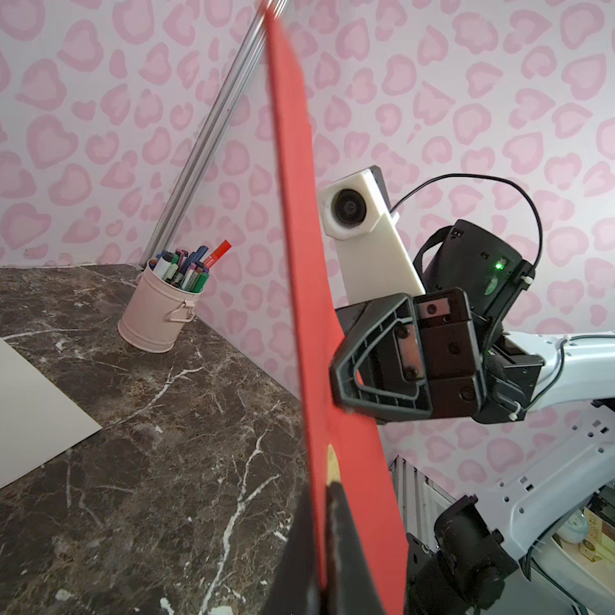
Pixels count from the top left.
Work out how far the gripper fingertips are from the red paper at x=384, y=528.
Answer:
2.6 inches
